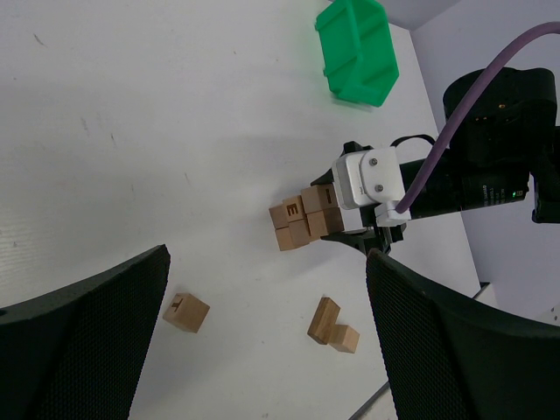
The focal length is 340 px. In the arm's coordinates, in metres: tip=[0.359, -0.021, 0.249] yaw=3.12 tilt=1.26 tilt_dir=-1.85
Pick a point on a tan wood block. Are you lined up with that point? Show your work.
Tan wood block: at (345, 337)
Spot straight below the gripper: (118, 284)
Gap right in the image ≈ 0.301 m
Gap up in the image ≈ -0.055 m
Image right, in the arm's axes = (cos(yaw), sin(yaw)) = (cos(3.12), sin(3.12)) = (-1.000, 0.022)
Image up, in the arm's axes = (-sin(yaw), cos(yaw)) = (-0.022, -1.000)
Move = gap right × image right + gap up × image up = 0.301 × (-1.000, 0.022) + (-0.055) × (-0.022, -1.000) = (-0.300, 0.062) m
Goal = tip + move = (0.359, -0.021) + (-0.300, 0.062) = (0.059, 0.041) m
Distance to move = √((-0.300)² + 0.062²) = 0.306 m
Lined up (within 0.02 m)? 0.306 ≥ 0.02, so no
